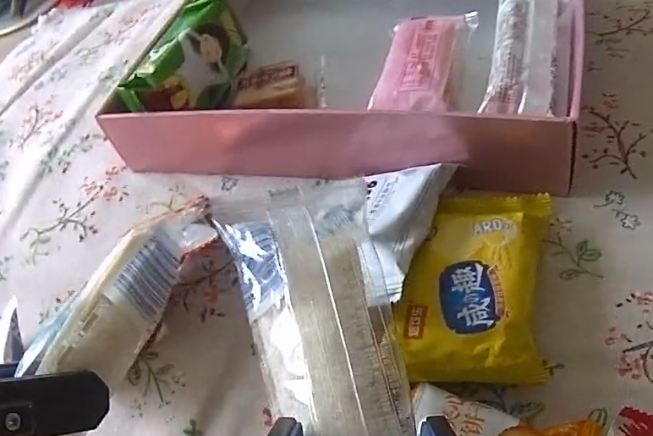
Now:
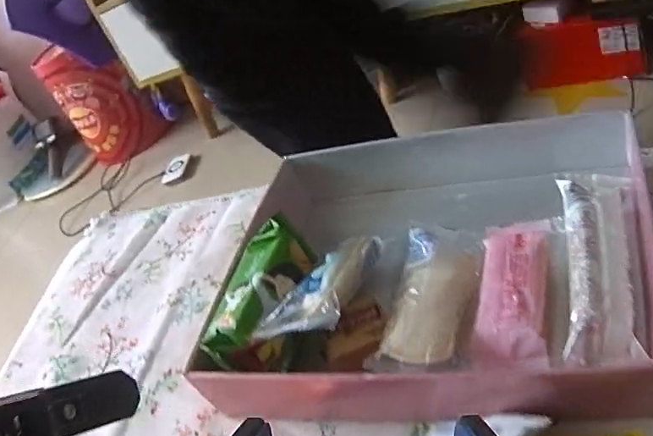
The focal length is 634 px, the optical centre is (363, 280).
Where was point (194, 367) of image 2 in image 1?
[105, 110]
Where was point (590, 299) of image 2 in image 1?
[508, 70]
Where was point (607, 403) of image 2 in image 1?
[515, 165]
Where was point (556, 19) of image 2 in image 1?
out of view
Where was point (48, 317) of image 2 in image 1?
out of view
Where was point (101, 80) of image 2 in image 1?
out of view
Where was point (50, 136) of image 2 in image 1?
out of view
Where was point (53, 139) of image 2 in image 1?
out of view
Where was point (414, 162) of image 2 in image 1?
out of view
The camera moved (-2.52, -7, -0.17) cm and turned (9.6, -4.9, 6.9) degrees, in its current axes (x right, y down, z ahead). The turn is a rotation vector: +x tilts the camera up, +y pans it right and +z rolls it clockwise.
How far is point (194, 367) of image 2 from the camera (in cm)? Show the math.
In image 1: (105, 110)
Lens distortion: too large to triangulate
Depth ≈ 34.4 cm
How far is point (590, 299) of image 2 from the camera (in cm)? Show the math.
In image 1: (508, 70)
Lens distortion: too large to triangulate
Depth ≈ 29.4 cm
